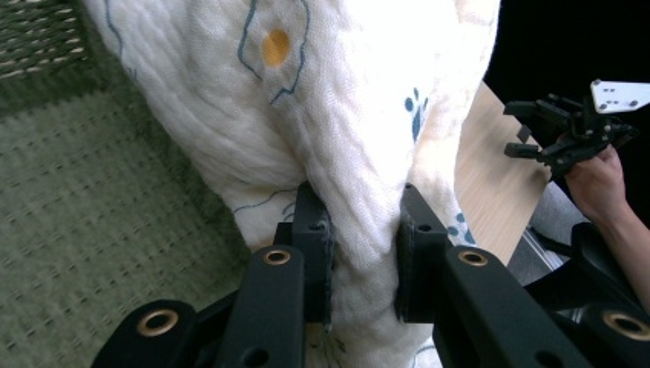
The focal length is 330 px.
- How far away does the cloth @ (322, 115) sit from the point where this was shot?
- 0.08m
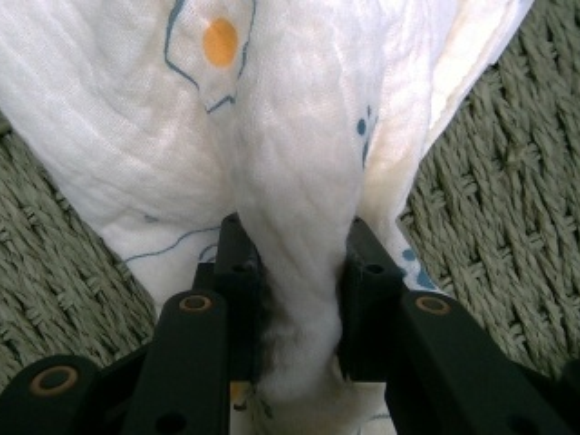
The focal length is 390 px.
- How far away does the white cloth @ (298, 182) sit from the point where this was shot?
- 0.08m
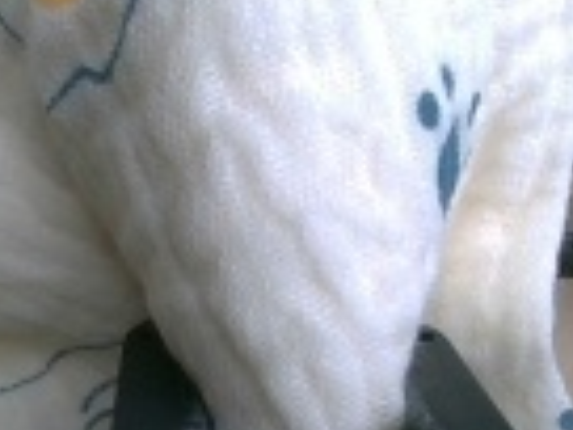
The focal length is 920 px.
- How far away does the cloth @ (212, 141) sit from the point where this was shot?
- 0.08m
